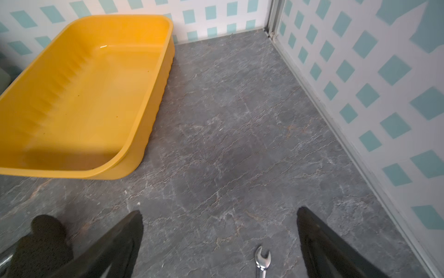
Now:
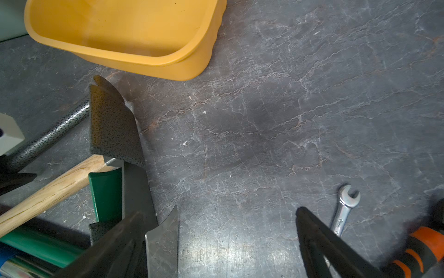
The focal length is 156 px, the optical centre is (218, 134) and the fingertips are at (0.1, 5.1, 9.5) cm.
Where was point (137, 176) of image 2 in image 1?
out of view
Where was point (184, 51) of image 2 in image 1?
[115, 159]
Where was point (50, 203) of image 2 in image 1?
out of view
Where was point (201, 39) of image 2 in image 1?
[129, 147]
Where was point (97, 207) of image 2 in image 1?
out of view
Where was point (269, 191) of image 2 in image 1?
[199, 273]
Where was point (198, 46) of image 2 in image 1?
[127, 152]
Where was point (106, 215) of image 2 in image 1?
out of view
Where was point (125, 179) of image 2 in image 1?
out of view
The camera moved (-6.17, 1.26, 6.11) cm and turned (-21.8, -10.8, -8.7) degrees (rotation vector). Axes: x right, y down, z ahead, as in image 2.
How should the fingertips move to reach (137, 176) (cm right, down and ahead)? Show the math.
In image 1: out of view, so can't triangulate
Depth ≈ 19.4 cm
Right of the camera ≈ -10.1 cm
Down from the camera ≈ 4.8 cm
Offset = (right, down, depth) - fingertips = (-10.1, 4.8, 19.4) - (0.1, 5.1, 9.5) = (-10.2, -0.3, 9.9) cm
Between the fingers? no
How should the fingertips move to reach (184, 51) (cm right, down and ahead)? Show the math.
In image 1: (115, 159)
Lens distortion: small, but non-square pixels can throw off triangulation
Depth ≈ 15.1 cm
Right of the camera ≈ -3.3 cm
Down from the camera ≈ -7.5 cm
Offset = (right, down, depth) - fingertips = (-3.3, -7.5, 15.1) - (0.1, 5.1, 9.5) = (-3.4, -12.6, 5.6) cm
Between the fingers? no
